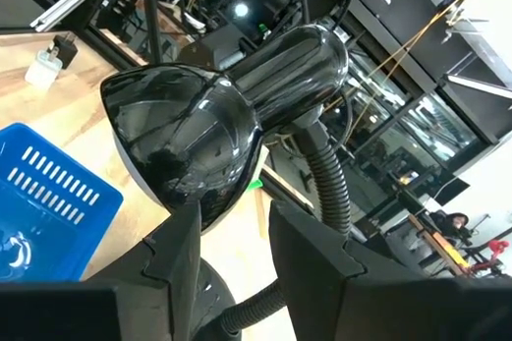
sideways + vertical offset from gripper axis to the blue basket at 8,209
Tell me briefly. Shift 18 cm left and 8 cm down.
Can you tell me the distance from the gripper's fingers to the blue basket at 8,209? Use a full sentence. Measured at the fingertips, my distance to the blue basket at 8,209 is 25 cm.
